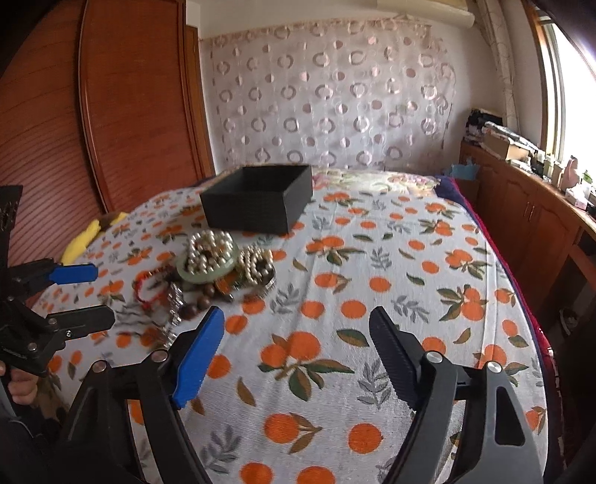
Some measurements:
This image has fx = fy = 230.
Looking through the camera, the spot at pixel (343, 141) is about 75.0 in away.
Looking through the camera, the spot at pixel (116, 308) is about 7.8 in away.
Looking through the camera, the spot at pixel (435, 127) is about 60.9 in away.
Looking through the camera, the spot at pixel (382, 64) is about 53.8 in away.
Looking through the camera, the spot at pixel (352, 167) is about 79.9 in away.
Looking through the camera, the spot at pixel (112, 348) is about 6.1 in away.
